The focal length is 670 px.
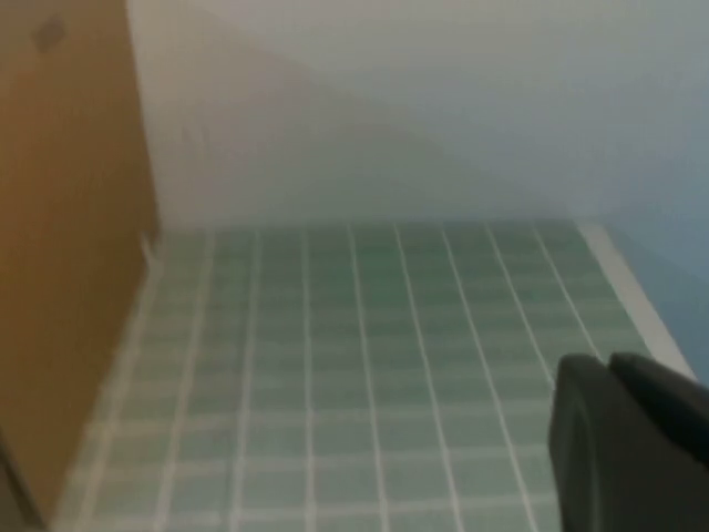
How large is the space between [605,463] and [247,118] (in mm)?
587

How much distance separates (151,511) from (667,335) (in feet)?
1.459

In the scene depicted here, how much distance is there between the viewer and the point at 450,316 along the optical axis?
59.9 cm

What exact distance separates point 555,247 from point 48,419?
495mm

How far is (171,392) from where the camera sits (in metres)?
0.521

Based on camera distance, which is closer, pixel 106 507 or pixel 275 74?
pixel 106 507

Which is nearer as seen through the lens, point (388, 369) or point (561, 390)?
point (561, 390)

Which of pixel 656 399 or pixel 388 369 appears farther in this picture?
pixel 388 369

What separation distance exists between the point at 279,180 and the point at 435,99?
0.565 feet

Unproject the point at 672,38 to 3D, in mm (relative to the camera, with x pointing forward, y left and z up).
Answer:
(605, -294, 212)

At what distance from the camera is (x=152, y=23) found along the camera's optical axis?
571 mm

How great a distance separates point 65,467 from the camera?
448mm

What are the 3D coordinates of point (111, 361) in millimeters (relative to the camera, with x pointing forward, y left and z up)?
(538, 187, -71)

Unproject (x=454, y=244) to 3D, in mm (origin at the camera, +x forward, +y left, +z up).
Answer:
(687, -112, 30)

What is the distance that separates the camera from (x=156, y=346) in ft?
1.842

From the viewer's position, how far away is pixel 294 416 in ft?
1.655

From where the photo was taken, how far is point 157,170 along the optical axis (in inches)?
25.89

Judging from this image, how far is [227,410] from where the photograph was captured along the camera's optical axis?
19.98 inches

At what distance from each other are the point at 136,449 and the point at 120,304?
13.5 centimetres

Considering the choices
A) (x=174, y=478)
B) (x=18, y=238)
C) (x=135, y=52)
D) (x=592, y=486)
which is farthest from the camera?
(x=135, y=52)

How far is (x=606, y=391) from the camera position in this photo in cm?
9.7

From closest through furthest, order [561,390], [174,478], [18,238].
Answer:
[561,390] → [18,238] → [174,478]

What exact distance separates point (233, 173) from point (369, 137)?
0.139 m
